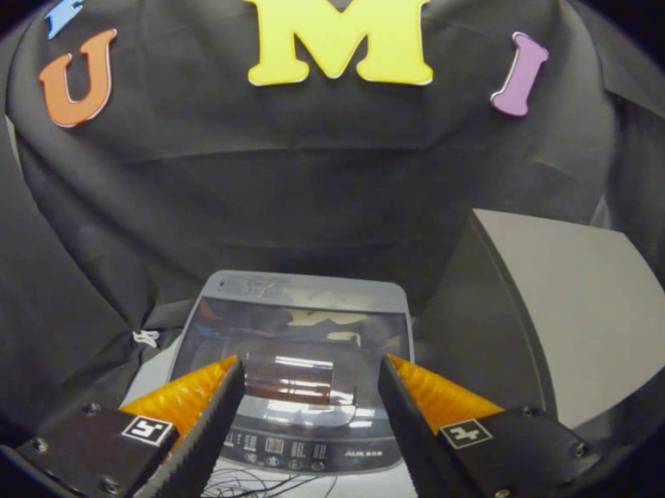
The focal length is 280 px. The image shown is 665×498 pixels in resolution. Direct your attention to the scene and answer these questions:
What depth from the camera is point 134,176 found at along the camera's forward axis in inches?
22.71

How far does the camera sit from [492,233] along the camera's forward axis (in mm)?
314

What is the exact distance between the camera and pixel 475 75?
441mm

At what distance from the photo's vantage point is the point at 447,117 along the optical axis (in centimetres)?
53.0

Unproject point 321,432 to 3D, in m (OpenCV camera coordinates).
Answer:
(-0.013, 0.308, 0.321)

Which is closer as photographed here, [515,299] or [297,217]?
[515,299]

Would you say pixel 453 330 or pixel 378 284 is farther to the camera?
pixel 378 284

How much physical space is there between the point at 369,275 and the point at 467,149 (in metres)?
0.526

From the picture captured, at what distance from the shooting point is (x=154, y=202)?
25.25 inches

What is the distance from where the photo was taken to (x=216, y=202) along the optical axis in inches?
26.16

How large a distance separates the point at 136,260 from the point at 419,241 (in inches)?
36.82

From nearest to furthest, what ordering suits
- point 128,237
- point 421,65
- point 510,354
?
point 510,354, point 421,65, point 128,237

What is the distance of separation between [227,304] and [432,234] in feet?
1.943

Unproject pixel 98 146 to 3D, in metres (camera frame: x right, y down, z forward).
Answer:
(-0.623, -0.322, 0.489)

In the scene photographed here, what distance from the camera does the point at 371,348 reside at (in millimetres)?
412

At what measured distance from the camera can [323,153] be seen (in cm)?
59.2

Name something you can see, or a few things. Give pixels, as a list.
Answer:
- small grey top-loading washing machine [299,353]
- grey box [562,319]
- pale floor [148,370]

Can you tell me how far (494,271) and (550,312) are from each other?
96 millimetres
